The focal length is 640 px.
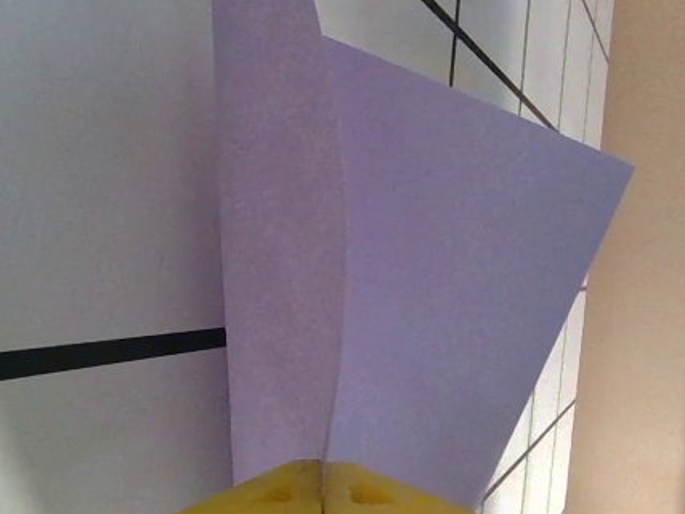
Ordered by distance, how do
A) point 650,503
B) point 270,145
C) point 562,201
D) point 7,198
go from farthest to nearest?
point 650,503 > point 562,201 > point 270,145 > point 7,198

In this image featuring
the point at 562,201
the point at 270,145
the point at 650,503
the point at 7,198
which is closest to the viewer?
the point at 7,198

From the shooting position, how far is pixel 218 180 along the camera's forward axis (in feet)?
0.373

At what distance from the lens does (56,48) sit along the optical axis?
0.087 metres

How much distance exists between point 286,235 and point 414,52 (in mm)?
115

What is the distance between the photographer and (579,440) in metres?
0.635

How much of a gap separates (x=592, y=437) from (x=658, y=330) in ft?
0.399

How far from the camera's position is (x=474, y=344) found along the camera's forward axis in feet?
0.438

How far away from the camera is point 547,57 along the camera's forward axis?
0.364 meters

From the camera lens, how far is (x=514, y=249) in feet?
0.419

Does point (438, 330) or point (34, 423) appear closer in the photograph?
point (34, 423)

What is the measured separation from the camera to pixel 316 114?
3.82 inches

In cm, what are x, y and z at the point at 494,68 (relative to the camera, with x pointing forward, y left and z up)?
(27.5, -6.5, 8.0)

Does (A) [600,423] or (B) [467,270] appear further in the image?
(A) [600,423]

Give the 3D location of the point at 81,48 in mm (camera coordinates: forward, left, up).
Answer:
(91, 38, 30)

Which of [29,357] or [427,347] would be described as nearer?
[29,357]

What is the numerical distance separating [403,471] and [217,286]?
5.8cm

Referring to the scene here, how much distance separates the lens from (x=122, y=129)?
0.325ft

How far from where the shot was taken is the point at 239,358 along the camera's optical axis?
12.0 cm

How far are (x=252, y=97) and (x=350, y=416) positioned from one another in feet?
0.219

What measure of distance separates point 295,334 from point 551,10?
31.9 cm

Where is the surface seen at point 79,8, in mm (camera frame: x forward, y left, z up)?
(90, 38, 36)

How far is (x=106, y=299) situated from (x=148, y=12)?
4.7cm
